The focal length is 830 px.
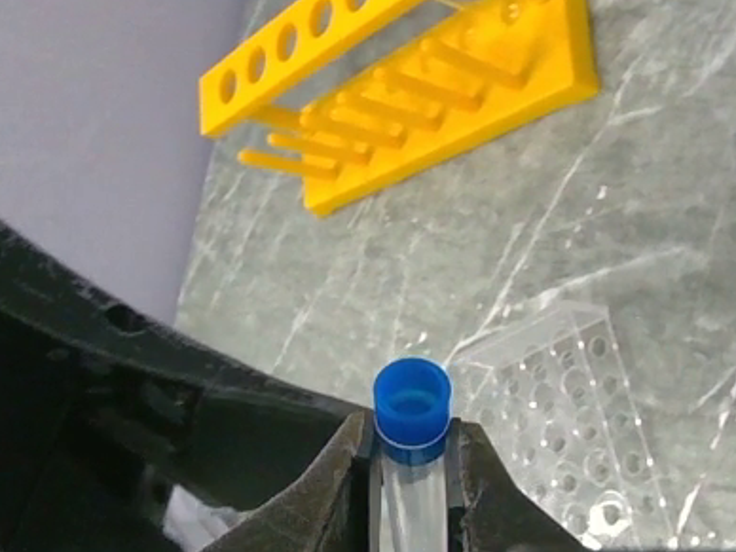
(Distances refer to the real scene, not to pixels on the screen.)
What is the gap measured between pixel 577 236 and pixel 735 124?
0.09 metres

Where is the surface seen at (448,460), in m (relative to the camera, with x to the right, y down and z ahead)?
(0.012, 0.028, 0.122)

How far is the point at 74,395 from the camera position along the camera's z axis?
0.20 metres

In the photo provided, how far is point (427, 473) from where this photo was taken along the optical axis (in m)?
0.14

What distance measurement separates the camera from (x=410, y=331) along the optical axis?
49.8 centimetres

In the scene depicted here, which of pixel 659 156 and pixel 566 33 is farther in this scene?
pixel 566 33

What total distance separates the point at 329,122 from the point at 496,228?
14.9 cm

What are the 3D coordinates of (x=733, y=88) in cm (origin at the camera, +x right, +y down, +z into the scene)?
(15.9, -8.2, 34.8)

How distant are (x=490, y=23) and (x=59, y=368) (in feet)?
1.09

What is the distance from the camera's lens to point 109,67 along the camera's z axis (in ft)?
2.21

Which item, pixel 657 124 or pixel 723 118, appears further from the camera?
pixel 657 124

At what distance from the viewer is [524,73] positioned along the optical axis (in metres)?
0.42

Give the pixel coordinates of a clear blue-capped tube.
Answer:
[408, 452]

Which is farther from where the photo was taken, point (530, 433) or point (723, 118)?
point (530, 433)

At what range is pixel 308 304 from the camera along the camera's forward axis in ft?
1.92

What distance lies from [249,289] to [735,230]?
1.302 ft

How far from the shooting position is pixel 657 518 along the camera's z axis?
0.35 metres

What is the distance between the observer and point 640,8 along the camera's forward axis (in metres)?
0.39
